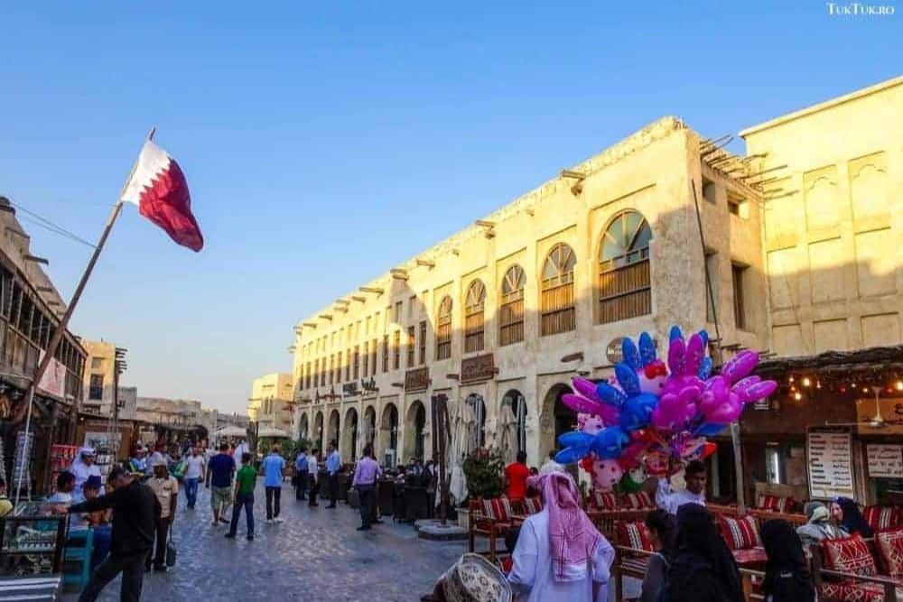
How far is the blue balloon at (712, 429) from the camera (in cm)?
578.5
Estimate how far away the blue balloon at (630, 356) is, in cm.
617.2
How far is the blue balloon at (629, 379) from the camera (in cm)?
591.4
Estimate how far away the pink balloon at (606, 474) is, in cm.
600.4
